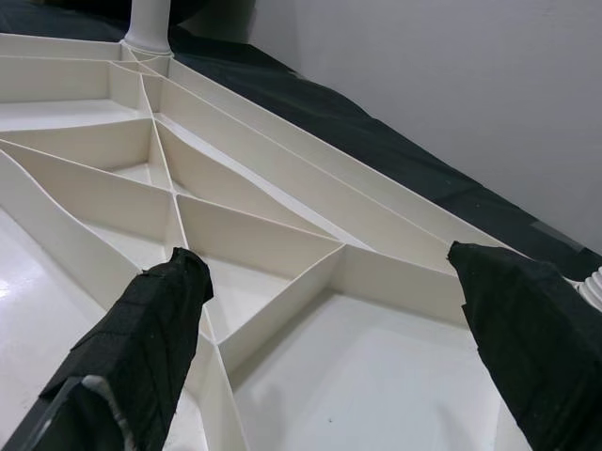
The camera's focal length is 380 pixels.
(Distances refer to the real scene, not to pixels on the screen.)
The segment joining the point at (x=18, y=383) and the point at (x=547, y=49) has a length of 64.5 centimetres.
Seen from the camera, of the point at (x=549, y=121) and the point at (x=315, y=427) the further one is the point at (x=549, y=121).
The segment joining the point at (x=315, y=427) and the point at (x=549, y=121) has a length of 54.5 centimetres.
Seen from the camera, the point at (x=18, y=383) lies at a depth of 14.0 centimetres.
In camera coordinates, the point at (x=308, y=25) has a depth of 79.2 centimetres.
